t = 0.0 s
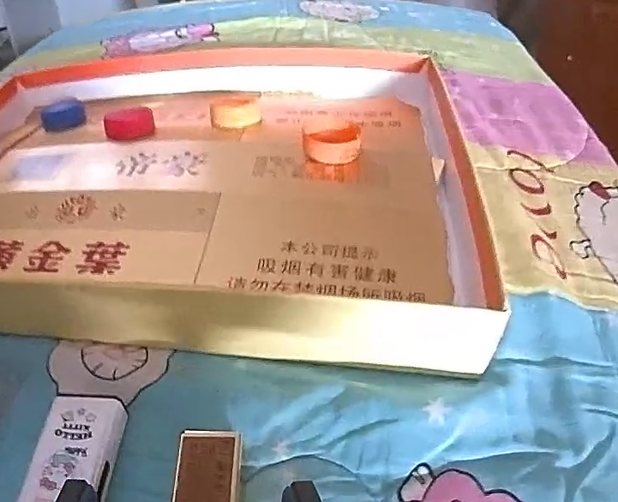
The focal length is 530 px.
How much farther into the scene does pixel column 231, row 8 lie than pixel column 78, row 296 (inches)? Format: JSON {"answer_in": 16}
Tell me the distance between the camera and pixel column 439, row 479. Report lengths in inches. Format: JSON {"answer_in": 6}
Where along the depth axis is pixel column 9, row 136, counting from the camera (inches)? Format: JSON {"answer_in": 13}
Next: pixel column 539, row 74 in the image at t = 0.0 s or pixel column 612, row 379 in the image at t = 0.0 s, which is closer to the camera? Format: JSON {"answer": "pixel column 612, row 379 in the image at t = 0.0 s"}
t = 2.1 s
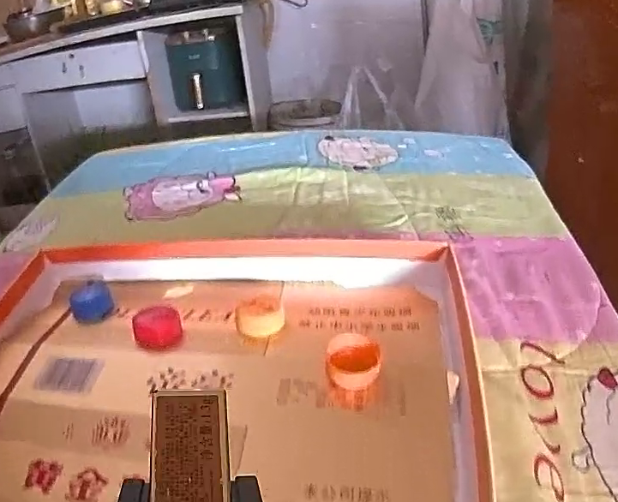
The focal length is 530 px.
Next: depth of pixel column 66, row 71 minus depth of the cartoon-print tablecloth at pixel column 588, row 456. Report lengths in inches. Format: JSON {"answer_in": 54}
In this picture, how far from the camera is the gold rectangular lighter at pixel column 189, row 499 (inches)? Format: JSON {"answer_in": 4}
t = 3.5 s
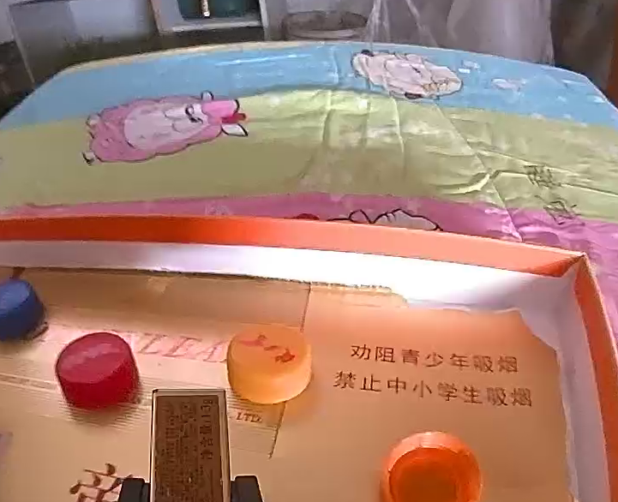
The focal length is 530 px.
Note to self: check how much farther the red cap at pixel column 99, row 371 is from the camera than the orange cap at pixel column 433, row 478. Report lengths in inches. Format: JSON {"answer_in": 1}
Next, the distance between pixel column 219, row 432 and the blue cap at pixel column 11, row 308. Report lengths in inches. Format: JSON {"answer_in": 6}
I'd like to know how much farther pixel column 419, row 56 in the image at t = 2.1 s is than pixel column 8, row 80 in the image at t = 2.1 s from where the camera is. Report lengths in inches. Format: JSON {"answer_in": 13}
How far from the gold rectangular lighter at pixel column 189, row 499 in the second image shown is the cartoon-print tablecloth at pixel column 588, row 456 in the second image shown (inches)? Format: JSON {"answer_in": 9}
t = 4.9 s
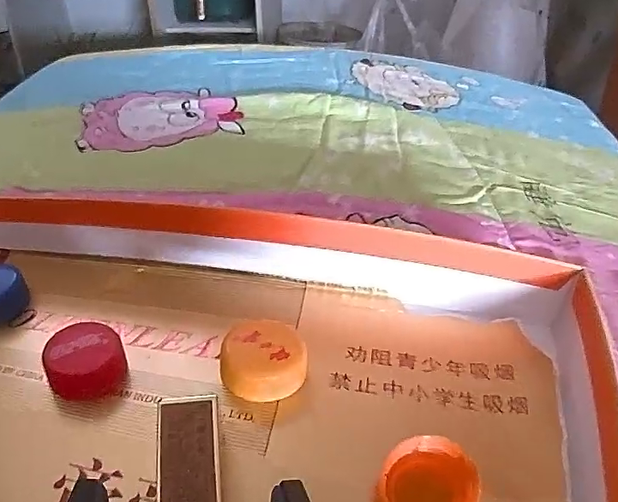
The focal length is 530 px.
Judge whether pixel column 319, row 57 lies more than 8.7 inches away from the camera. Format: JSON {"answer": true}
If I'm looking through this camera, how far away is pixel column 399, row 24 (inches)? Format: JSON {"answer_in": 44}
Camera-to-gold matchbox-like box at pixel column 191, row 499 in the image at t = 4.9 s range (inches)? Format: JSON {"answer_in": 5}
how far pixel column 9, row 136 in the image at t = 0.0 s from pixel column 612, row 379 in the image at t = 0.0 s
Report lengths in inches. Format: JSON {"answer_in": 15}
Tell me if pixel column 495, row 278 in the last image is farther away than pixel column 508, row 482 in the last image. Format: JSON {"answer": true}
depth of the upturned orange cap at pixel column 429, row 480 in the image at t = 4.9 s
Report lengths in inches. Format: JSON {"answer_in": 6}
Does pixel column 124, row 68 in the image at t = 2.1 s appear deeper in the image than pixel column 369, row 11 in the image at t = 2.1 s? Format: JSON {"answer": false}
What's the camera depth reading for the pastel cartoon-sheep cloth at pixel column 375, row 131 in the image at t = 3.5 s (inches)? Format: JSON {"answer_in": 13}
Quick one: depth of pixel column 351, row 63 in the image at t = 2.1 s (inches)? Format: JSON {"answer_in": 79}
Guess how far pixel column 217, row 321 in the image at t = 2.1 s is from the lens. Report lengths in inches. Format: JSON {"answer_in": 13}
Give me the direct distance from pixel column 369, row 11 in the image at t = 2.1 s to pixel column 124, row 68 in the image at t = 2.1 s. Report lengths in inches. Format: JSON {"answer_in": 37}
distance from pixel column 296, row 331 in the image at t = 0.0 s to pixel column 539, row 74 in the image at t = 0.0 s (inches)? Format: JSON {"answer_in": 15}
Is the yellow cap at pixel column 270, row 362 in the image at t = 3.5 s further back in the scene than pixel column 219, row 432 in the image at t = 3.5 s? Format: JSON {"answer": true}
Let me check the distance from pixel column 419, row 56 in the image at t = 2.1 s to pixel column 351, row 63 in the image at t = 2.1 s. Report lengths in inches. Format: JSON {"answer_in": 11}
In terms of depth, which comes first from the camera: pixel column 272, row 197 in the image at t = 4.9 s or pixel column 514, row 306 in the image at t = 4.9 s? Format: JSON {"answer": "pixel column 514, row 306 in the image at t = 4.9 s"}
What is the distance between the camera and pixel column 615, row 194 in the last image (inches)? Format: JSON {"answer_in": 13}
